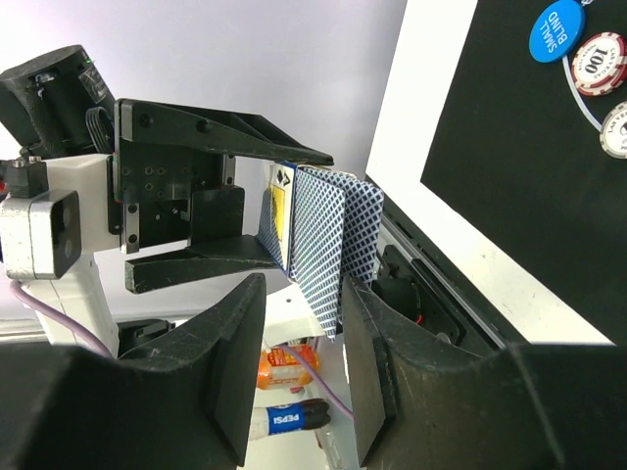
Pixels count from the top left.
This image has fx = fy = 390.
Please say distance from gripper finger tip until the blue button disc. No need to be exact.
14 inches
